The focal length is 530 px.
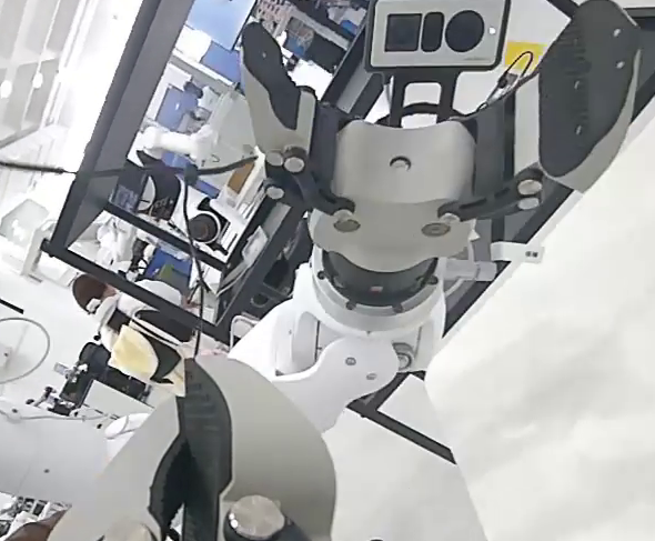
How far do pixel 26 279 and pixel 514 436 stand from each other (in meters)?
4.659

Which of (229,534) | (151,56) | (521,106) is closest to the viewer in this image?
(229,534)

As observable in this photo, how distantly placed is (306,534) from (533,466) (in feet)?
1.245

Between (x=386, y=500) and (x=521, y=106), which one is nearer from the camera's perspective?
(x=521, y=106)

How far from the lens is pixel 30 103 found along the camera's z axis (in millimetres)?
4938

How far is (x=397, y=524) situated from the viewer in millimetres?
1481

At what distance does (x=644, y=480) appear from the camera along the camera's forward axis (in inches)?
13.49

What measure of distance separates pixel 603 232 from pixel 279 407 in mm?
454

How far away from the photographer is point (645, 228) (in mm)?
450

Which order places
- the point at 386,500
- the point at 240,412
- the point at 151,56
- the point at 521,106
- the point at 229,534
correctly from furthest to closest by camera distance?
the point at 386,500
the point at 151,56
the point at 521,106
the point at 240,412
the point at 229,534

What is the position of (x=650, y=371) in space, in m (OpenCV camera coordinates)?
(0.207, 0.066, 0.382)

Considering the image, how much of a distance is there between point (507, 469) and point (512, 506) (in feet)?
0.099

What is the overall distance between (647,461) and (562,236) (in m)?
0.229

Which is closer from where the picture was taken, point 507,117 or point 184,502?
point 184,502

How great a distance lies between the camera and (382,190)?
0.817 feet

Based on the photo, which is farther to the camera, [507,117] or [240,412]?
[507,117]

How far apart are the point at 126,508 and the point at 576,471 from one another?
375 mm

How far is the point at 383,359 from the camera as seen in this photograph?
1.234 ft

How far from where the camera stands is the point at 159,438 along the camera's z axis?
0.097m

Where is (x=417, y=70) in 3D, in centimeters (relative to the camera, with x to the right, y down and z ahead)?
(4.5, -10.4, 31.0)

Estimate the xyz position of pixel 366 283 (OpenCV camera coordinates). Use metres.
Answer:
(0.022, 0.008, 0.331)

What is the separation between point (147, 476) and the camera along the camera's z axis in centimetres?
8.8

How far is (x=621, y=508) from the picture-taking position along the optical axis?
0.344m
